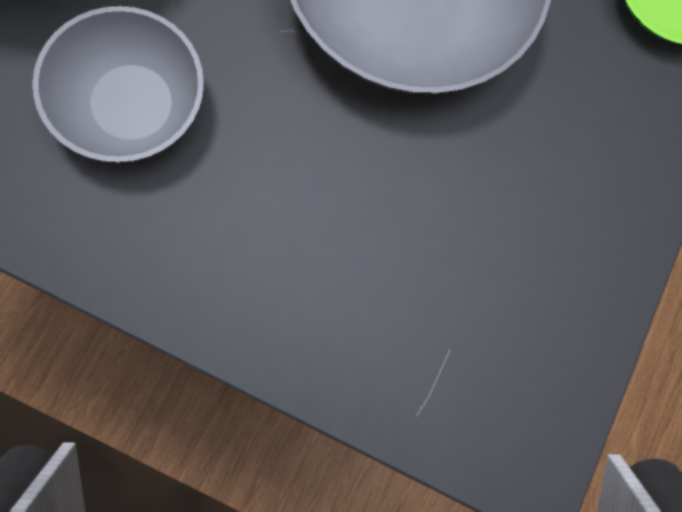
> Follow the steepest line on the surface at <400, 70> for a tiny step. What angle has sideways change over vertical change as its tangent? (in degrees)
58 deg
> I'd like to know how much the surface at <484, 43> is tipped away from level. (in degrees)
36 deg
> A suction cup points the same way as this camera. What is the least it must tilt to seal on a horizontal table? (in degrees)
11 deg
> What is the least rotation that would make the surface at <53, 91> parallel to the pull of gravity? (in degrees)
29 deg
